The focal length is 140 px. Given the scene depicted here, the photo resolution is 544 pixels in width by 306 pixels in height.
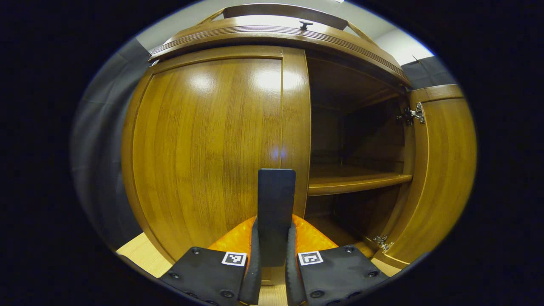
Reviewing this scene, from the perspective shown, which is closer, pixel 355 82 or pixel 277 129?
pixel 277 129

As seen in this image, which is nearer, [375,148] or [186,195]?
[186,195]

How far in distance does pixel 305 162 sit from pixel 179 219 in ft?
0.664

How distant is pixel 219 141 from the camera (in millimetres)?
148

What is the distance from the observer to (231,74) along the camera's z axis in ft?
0.470

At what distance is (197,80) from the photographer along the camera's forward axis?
0.139m

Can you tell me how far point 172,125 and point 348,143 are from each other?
0.590 metres

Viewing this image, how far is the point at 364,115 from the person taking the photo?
386 millimetres

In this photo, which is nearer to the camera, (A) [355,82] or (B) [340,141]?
(A) [355,82]

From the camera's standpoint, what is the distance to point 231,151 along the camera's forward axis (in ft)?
0.489

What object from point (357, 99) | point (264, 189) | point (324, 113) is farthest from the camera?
point (324, 113)

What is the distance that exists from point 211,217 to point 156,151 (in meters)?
0.131

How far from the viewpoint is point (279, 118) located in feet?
0.498

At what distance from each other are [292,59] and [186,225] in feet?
1.038

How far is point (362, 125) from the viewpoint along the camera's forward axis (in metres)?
0.408

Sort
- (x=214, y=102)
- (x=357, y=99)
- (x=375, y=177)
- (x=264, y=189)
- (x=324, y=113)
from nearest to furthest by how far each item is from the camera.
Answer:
(x=264, y=189) < (x=214, y=102) < (x=375, y=177) < (x=357, y=99) < (x=324, y=113)

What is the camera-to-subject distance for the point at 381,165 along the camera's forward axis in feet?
1.008

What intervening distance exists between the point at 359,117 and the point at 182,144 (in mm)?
545

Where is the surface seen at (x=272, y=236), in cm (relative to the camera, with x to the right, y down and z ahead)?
(0.1, 8.8, 10.8)

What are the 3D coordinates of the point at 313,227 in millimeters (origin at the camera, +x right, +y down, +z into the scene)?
(38, 76, 105)

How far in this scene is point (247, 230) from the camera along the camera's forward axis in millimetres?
108

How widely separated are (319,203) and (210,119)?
0.627 m

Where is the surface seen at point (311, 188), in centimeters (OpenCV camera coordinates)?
(5.2, 4.8, 16.6)
